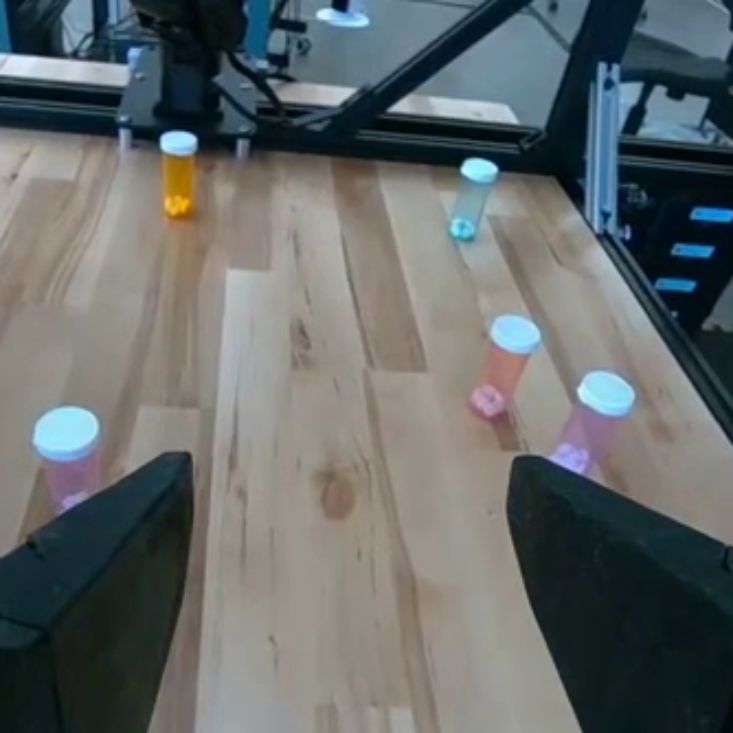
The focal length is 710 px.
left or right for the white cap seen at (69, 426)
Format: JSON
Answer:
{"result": "left"}
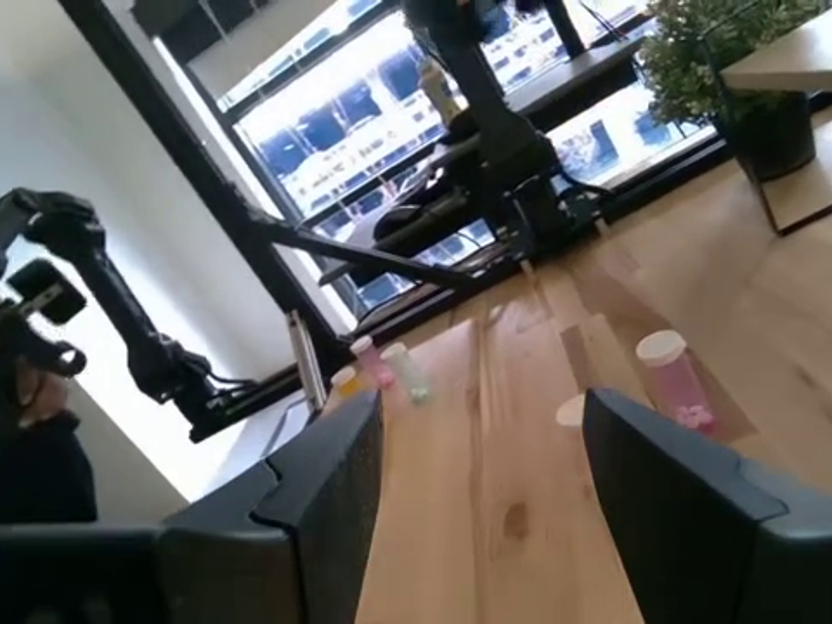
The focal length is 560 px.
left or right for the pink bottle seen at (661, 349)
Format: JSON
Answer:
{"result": "right"}
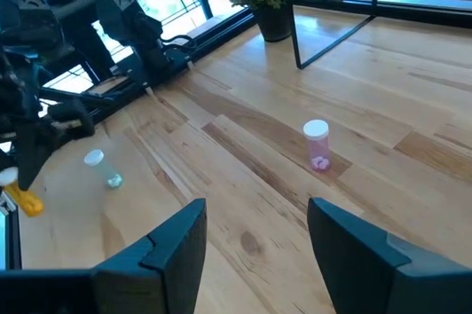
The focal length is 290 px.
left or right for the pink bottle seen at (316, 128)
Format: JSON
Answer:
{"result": "right"}
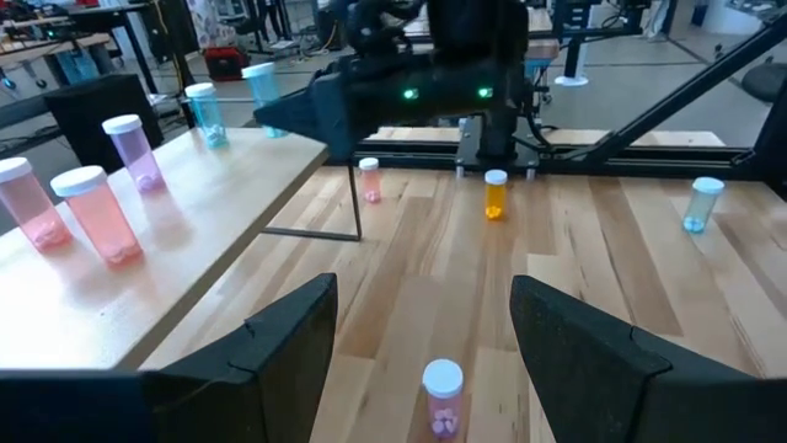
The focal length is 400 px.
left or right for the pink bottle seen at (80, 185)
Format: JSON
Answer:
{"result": "left"}
